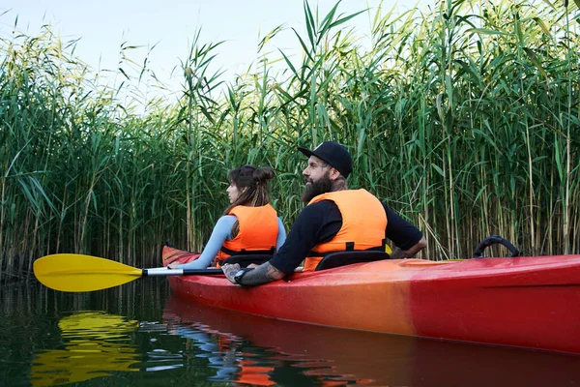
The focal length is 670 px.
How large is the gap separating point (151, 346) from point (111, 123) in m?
4.06

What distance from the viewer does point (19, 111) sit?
563 cm

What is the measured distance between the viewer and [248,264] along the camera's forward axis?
4602mm

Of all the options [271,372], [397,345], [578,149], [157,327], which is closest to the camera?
[271,372]

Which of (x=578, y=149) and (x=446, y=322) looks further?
(x=578, y=149)

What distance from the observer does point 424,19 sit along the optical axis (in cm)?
536

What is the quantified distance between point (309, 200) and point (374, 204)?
1.29 feet

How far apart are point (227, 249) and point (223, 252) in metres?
0.08

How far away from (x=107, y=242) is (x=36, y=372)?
4754 millimetres

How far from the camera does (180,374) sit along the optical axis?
2.50 m

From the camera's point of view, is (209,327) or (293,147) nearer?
(209,327)

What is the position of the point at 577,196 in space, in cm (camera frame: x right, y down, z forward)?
(208, 2, 484)

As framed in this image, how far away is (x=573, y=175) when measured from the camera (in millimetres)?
4895

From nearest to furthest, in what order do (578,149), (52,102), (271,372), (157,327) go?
(271,372) → (157,327) → (578,149) → (52,102)

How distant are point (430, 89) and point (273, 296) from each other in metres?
2.31

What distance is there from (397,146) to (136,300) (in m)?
2.40

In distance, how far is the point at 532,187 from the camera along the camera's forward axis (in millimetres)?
4660

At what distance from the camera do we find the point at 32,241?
6230 millimetres

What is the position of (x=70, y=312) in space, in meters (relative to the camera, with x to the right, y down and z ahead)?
(-1.46, 0.79, 4.44)

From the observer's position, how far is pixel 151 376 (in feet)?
8.06

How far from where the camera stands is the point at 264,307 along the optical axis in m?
3.99

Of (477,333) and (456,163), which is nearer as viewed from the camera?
(477,333)

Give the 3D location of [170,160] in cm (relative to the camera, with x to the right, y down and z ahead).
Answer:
(-129, -36, 721)
